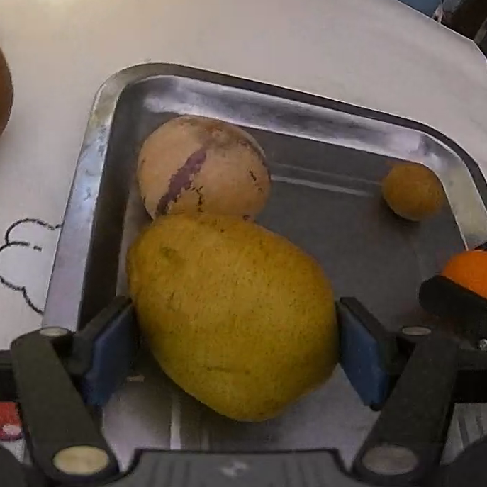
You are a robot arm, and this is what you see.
how wide the small brown fruit is?
A: 12.8 centimetres
B: 6.0 centimetres
C: 2.8 centimetres
C
closer to camera: the metal tray or the small brown fruit?
A: the metal tray
B: the small brown fruit
A
